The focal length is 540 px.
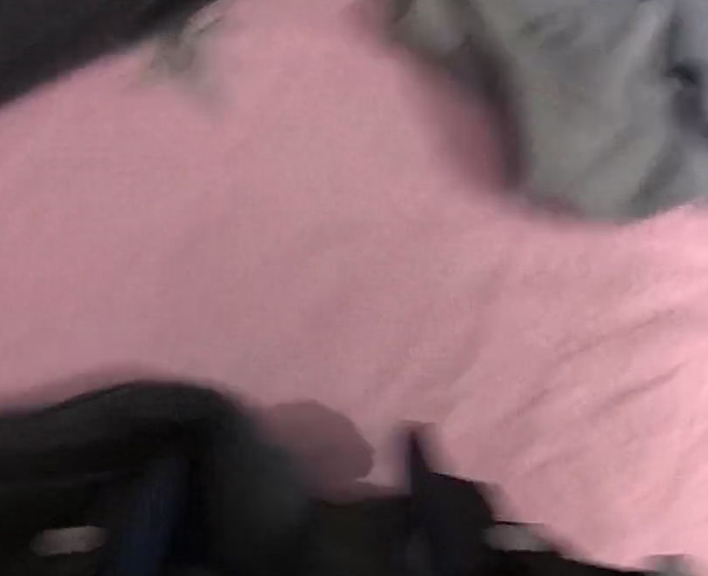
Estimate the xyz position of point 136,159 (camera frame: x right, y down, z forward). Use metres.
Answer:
(-0.057, -0.034, 0.130)

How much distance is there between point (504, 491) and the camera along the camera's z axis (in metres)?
0.125

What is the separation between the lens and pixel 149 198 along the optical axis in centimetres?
12.8

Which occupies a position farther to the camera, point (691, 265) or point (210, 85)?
point (691, 265)

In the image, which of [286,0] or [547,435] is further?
[286,0]

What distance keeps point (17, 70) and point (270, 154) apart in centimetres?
8.4

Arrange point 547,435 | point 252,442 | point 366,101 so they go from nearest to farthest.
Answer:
point 252,442, point 547,435, point 366,101

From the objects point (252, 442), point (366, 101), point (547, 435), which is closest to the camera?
point (252, 442)

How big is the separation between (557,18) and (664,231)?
0.085 meters

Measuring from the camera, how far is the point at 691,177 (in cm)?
17.7

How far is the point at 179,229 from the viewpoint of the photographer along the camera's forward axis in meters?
0.127

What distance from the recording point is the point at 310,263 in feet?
0.438

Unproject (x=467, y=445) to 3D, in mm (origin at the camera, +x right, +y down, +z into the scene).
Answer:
(29, 39, 127)

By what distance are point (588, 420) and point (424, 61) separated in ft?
0.405

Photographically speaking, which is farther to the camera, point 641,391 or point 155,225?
point 641,391

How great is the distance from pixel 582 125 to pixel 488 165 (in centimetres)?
3.3

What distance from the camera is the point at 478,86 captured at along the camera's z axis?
6.42 inches

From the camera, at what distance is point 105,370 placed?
0.364 ft

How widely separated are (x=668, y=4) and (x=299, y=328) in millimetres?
222

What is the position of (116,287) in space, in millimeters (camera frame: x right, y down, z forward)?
(-56, 0, 118)

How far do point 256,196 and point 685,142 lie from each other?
0.169 metres

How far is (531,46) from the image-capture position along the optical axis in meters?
0.152

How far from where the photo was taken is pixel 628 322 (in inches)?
6.13
